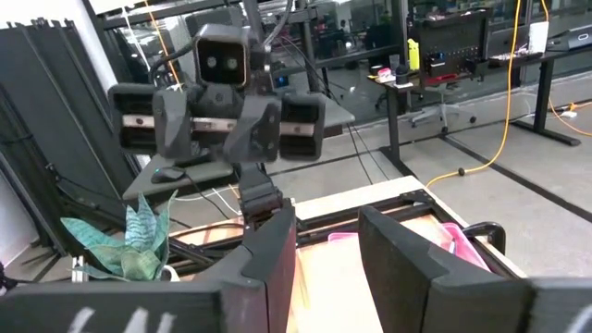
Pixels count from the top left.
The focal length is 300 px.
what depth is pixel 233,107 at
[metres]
Roughly 0.261 metres from the viewpoint.

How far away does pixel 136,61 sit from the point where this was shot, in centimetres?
Its depth is about 340.5 centimetres.

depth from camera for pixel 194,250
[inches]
The depth is 25.1 inches.

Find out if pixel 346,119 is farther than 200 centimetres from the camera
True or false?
false

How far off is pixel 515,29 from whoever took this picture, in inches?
91.0 inches, roughly.

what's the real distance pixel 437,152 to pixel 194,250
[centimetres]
About 274.4 centimetres, straight-line.

